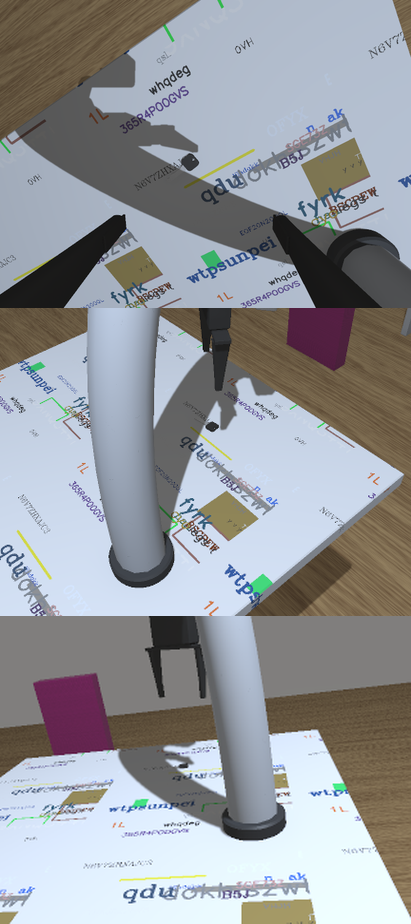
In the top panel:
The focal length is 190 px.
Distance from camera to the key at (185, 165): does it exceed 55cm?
No.
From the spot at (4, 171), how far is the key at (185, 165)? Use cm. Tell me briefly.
About 25.7cm apart.
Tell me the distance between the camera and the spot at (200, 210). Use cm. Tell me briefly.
27.7cm.
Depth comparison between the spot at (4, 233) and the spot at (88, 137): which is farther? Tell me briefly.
The spot at (4, 233) is further away.
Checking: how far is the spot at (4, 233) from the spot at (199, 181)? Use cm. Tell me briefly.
roughly 31.5cm
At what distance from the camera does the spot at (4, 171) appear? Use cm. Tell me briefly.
Maybe 27.6cm.
